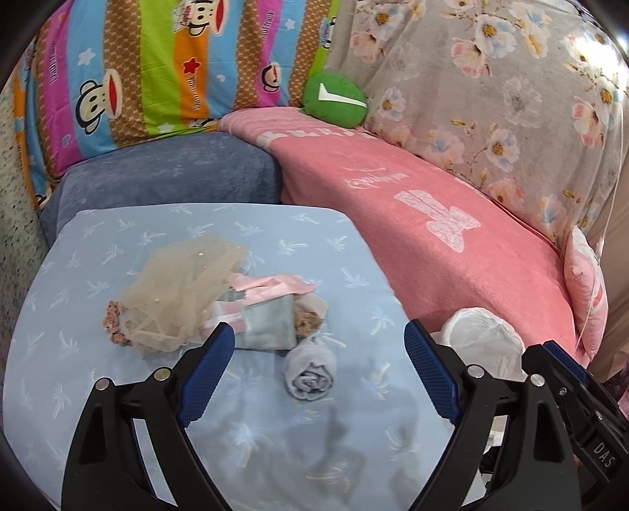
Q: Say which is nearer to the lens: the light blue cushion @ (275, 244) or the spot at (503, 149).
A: I'd say the light blue cushion @ (275, 244).
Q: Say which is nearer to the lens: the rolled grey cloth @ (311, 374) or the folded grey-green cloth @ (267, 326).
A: I'd say the rolled grey cloth.
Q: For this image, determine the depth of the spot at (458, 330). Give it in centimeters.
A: The spot at (458, 330) sits about 38.8 centimeters away.
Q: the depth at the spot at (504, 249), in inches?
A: Depth: 21.0 inches.
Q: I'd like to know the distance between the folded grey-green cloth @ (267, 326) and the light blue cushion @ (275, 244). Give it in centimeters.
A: Looks like 17.7 centimeters.
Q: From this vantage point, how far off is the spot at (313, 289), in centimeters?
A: The camera is 31.7 centimeters from the spot at (313, 289).
